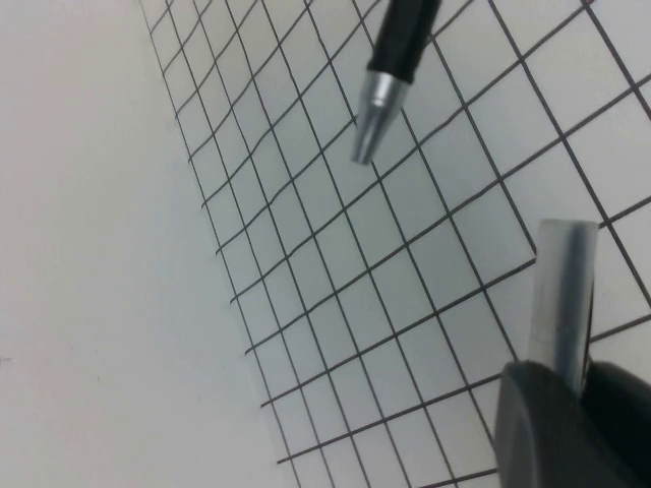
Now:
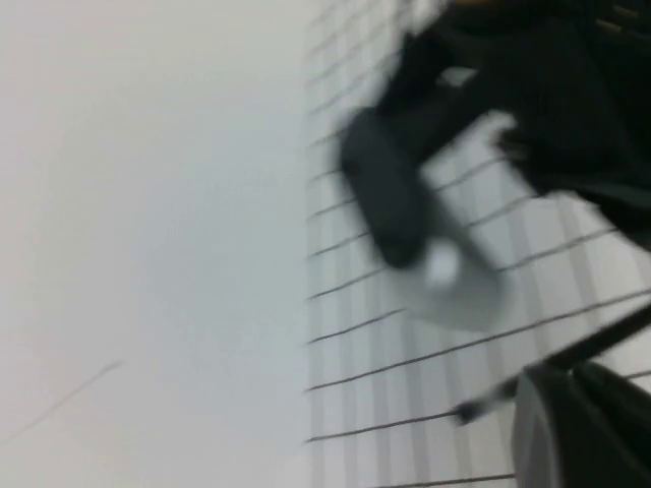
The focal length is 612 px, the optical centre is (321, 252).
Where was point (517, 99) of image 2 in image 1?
moved
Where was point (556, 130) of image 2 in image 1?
moved
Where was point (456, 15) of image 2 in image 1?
moved
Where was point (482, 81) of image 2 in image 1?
moved
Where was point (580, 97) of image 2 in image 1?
moved
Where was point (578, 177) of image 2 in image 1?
moved
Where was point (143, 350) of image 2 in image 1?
[60, 333]
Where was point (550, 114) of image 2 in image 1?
moved
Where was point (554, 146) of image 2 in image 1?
moved
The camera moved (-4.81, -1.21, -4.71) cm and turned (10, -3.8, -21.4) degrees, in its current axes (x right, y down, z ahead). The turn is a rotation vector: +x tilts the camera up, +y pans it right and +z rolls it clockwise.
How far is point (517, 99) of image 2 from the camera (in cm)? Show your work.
In image 1: it moved, so can't triangulate
Depth ≈ 17.2 cm
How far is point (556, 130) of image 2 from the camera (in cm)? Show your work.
In image 1: it moved, so can't triangulate
Depth ≈ 17.3 cm
